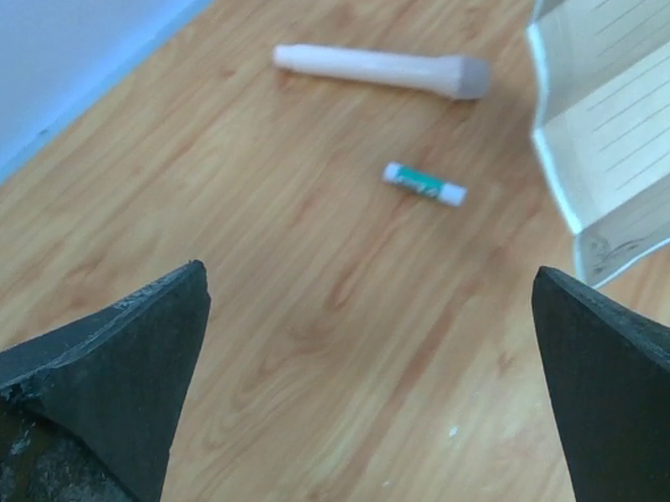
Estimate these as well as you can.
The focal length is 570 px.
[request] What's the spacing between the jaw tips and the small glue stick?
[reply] Roughly 427 mm
